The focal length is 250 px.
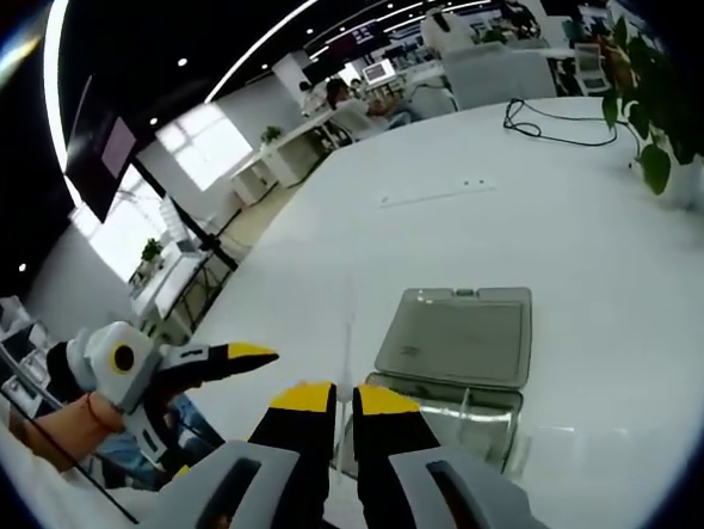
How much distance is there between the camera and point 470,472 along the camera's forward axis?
0.045 meters

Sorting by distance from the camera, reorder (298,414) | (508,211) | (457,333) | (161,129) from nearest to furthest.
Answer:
(298,414), (457,333), (508,211), (161,129)

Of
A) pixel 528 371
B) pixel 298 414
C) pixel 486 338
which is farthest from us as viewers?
pixel 486 338

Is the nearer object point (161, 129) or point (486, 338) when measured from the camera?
point (486, 338)

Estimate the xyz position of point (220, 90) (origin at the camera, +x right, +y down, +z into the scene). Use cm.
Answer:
(-300.0, -408.0, 422.1)

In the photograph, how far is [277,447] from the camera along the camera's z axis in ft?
0.192

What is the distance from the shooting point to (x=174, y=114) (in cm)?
365.2

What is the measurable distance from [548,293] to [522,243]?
0.310 feet

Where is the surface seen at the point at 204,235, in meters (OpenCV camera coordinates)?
(-0.565, -0.114, 0.850)

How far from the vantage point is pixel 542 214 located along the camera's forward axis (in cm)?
31.4

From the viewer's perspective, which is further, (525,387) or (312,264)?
(312,264)

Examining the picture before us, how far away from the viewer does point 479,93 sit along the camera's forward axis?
0.748m

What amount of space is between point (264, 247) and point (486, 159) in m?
0.679

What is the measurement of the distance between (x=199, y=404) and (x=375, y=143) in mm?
1052

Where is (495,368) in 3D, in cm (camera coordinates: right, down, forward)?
(14.1, 9.9, 20.1)

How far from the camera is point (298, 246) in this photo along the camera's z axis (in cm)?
63.8

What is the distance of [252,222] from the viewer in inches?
151.25

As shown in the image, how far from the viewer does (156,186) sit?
68.2 cm

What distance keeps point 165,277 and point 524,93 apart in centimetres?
259.7

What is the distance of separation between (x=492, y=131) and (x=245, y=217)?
4.490m

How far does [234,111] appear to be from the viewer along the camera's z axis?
463.5 centimetres

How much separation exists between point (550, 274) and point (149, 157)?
5670mm

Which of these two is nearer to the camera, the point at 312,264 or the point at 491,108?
the point at 312,264
